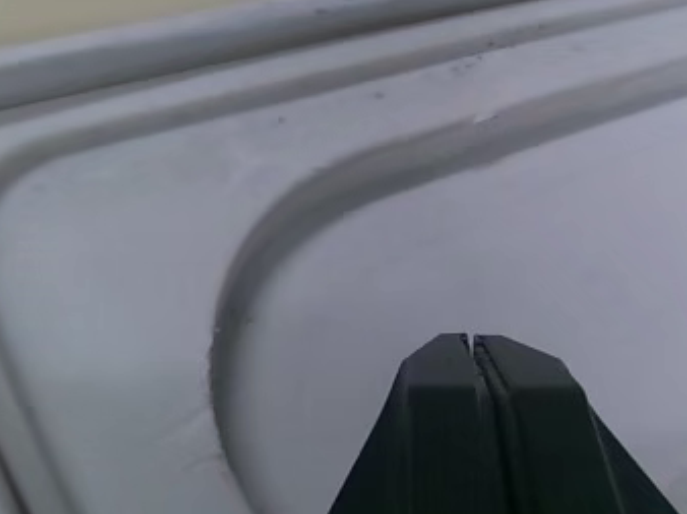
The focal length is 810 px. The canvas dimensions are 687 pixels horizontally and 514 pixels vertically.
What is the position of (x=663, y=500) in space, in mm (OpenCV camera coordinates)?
(27, 21, 66)

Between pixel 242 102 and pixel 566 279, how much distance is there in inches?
2.12

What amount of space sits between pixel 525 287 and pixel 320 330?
1.31 inches

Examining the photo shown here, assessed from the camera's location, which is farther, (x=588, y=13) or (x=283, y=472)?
(x=588, y=13)

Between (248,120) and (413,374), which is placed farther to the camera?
(248,120)

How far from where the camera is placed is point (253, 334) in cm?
9.9

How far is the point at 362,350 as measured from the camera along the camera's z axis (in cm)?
10.5

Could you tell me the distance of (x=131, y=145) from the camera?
10.1cm

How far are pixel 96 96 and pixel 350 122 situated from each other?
3.3cm

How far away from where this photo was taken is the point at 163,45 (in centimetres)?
10.5

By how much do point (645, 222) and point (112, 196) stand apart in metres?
0.083

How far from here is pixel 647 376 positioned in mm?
118

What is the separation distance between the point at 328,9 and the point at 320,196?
2.7cm

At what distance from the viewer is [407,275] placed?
11.1cm

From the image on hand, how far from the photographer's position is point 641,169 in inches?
5.26

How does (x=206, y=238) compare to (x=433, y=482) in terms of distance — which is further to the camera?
(x=206, y=238)

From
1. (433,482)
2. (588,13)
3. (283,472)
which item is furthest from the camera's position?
(588,13)

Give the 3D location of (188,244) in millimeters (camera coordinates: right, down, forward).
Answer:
(-19, -1, 98)

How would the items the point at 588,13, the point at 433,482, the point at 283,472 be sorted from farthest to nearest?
1. the point at 588,13
2. the point at 283,472
3. the point at 433,482

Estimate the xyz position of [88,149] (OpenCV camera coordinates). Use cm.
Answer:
(-3.0, -1.3, 9.9)

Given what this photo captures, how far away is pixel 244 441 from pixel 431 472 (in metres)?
0.033

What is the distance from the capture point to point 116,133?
10.1cm

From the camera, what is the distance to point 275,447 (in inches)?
3.71
